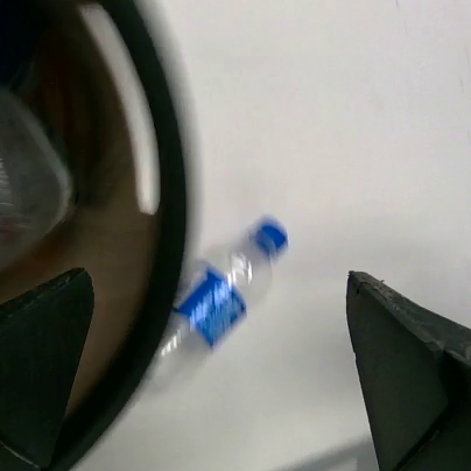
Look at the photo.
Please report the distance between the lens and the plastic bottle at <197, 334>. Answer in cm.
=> 32.7 cm
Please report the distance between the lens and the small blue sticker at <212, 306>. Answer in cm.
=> 32.9 cm
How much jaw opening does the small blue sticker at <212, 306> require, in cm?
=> 4.1 cm
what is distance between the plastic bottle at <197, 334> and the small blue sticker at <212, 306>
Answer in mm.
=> 23 mm
